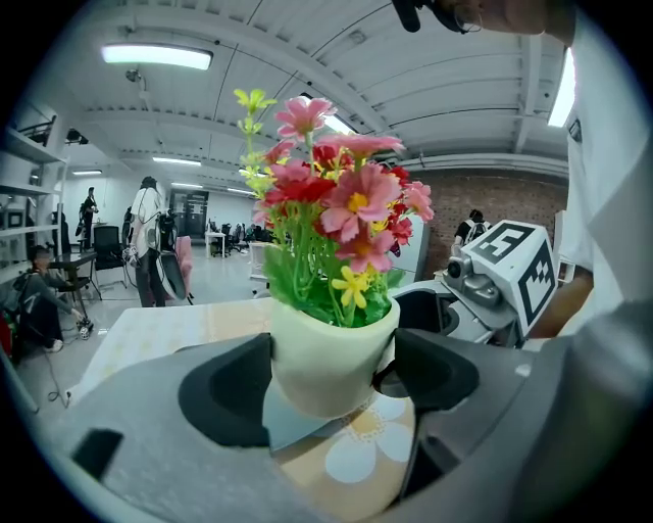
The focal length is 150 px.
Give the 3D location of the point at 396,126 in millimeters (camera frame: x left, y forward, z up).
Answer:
(-998, 1808, 1999)

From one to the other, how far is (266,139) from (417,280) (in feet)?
12.23

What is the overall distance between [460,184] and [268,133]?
3507 mm

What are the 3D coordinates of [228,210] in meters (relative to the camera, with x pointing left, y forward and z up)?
(3.646, 4.776, 1.671)

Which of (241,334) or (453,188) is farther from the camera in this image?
(453,188)

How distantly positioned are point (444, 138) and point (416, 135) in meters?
0.45

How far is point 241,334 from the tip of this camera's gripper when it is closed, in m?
0.34

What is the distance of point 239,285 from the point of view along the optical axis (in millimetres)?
2566

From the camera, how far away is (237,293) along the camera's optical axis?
2.23m

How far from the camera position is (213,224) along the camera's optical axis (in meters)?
4.53

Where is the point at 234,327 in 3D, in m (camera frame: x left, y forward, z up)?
(0.250, 0.342, -0.181)

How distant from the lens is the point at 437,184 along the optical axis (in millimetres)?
2223

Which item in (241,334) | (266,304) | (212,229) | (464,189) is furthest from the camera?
(212,229)

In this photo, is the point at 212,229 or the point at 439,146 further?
the point at 212,229

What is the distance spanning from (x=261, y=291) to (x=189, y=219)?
4991mm

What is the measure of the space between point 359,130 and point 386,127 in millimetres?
466

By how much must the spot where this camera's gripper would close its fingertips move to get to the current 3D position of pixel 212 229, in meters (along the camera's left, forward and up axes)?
(4.082, 4.423, 1.040)

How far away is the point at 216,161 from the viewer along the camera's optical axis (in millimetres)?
3267

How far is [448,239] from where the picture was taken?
2172 mm

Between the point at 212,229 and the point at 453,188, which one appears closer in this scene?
the point at 453,188

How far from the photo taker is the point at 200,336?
0.27m

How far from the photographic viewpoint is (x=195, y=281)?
230.1 cm

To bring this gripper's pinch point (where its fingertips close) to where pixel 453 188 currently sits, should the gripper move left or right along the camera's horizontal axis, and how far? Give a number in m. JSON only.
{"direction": "right", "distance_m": 2.038}

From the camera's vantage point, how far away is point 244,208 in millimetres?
5110

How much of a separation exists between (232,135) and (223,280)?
2.69 metres

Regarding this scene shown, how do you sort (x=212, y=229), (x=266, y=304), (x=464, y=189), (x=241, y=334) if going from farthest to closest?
(x=212, y=229)
(x=464, y=189)
(x=266, y=304)
(x=241, y=334)

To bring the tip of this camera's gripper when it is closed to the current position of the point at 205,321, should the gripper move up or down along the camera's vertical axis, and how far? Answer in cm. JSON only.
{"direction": "down", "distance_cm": 11.8}
